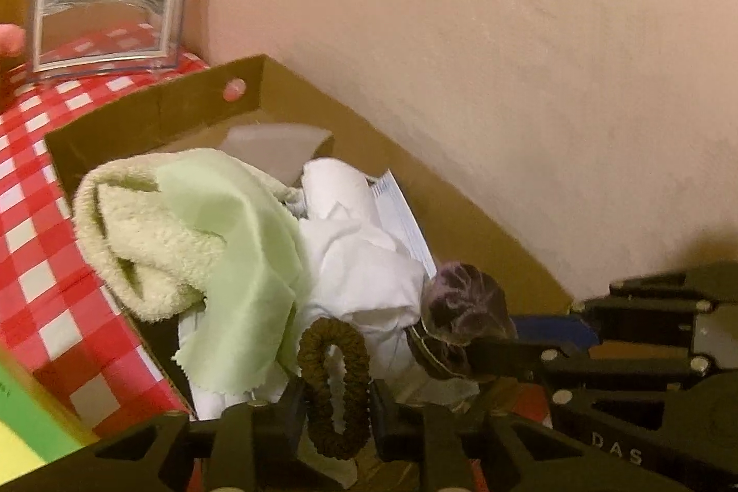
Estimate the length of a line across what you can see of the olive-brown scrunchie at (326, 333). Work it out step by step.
True size ~ 5.1 cm
Opposite edges: (332, 318), (336, 458)
Size in pixels = sqrt((336 - 332)**2 + (458 - 318)**2) = 140 px
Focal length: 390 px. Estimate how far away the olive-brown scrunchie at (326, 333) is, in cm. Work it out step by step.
Distance = focal length * true size / size in pixels = 390 * 5.1 / 140 = 14.2 cm
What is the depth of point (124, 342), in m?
0.21
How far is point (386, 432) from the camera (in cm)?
9.8
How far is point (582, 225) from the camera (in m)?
0.20
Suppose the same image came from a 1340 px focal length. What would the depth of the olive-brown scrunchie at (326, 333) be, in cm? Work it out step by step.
Distance = focal length * true size / size in pixels = 1340 * 5.1 / 140 = 48.8 cm
